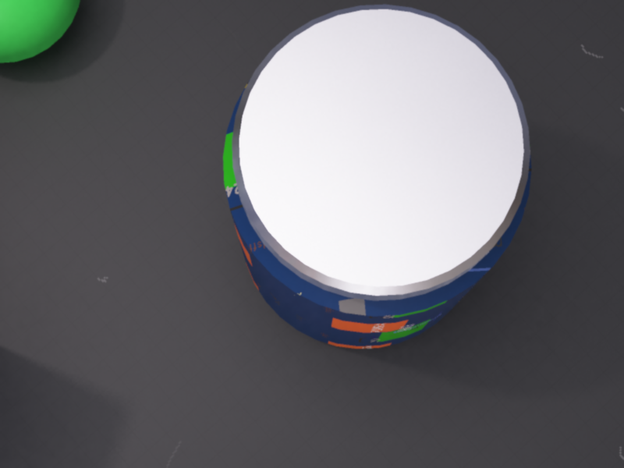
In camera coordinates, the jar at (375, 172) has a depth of 340mm.
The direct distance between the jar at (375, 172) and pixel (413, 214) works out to 14mm.
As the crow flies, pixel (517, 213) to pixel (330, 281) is 57mm.
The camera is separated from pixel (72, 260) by 467mm.
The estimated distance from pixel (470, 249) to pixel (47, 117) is 198mm.
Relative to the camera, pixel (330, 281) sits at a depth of 337mm.
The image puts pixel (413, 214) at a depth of 338mm.
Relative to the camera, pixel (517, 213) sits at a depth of 357mm.
